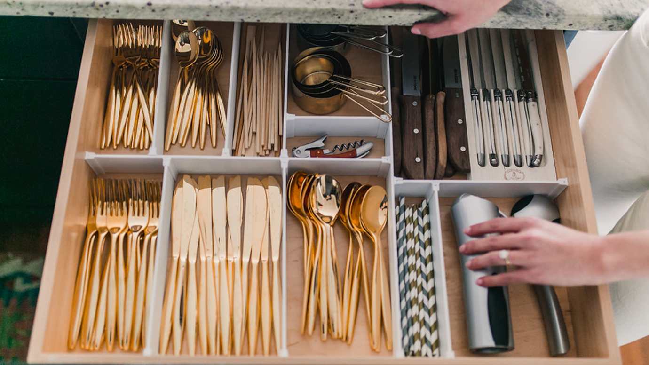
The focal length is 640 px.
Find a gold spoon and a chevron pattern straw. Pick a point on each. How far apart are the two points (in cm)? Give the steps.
Gold spoon: at (379, 271), depth ≈ 76.0 cm
Chevron pattern straw: at (416, 281), depth ≈ 76.4 cm
Offset in the image plane ≈ 4.7 cm
Depth offset = 76.4 - 76.0 = 0.4 cm
Straight-line distance = √(offset in the image plane² + depth offset²) = √(4.7² + 0.4²) = 4.7 cm
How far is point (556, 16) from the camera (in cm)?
75.1
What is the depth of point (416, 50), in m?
0.902
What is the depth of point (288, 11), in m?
0.725
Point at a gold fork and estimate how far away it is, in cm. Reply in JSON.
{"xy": [131, 256], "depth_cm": 75.0}
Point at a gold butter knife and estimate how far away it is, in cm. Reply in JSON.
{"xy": [236, 257], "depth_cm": 76.0}
